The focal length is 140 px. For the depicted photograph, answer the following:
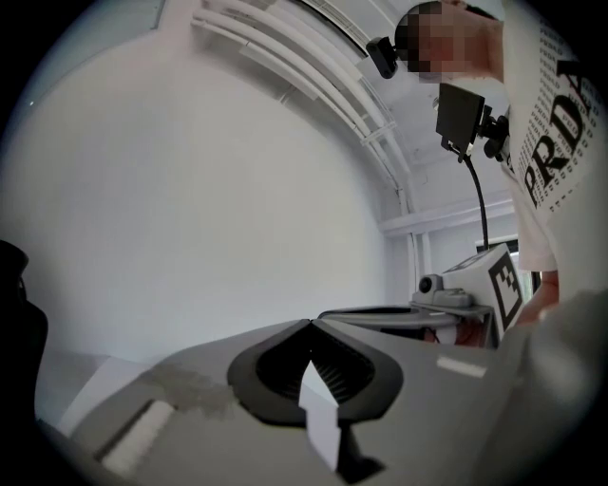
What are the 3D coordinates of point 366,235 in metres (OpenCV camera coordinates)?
(0.663, -0.090, 1.492)

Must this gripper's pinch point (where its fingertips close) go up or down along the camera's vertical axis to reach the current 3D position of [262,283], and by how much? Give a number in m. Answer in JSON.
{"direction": "down", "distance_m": 0.151}

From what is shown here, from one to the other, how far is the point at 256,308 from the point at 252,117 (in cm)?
123.6

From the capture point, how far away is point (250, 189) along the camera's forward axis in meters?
0.732

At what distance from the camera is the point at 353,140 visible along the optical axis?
1738mm

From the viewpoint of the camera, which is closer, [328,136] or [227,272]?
[227,272]

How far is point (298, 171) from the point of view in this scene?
985mm

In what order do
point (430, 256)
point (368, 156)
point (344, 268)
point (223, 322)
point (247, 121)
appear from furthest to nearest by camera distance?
point (368, 156), point (430, 256), point (344, 268), point (247, 121), point (223, 322)

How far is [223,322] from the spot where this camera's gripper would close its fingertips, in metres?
0.664

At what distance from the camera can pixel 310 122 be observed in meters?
1.185

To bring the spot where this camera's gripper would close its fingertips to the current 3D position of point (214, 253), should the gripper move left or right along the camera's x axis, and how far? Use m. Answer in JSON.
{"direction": "left", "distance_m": 0.419}

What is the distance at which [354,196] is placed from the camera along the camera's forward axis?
1457 mm

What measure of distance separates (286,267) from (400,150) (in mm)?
1883

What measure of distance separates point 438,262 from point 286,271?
1.896 metres

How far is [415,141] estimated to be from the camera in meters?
1.545

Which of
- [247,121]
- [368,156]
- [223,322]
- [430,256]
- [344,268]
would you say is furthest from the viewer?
[368,156]

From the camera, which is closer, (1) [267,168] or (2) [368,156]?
(1) [267,168]

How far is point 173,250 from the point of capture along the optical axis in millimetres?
470

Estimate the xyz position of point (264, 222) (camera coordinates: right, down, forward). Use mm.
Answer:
(-225, -119, 766)

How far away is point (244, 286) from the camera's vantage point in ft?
2.133

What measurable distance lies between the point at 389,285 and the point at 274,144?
207.6 cm

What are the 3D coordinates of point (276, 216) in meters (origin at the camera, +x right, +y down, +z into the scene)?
(-0.167, -0.160, 0.821)

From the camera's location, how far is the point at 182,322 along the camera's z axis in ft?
1.457

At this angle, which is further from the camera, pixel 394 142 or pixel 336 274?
pixel 394 142

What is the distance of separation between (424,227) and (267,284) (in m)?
1.924

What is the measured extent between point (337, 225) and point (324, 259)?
339mm

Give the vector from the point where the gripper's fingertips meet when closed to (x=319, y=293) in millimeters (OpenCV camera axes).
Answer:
(90, 291, 847)
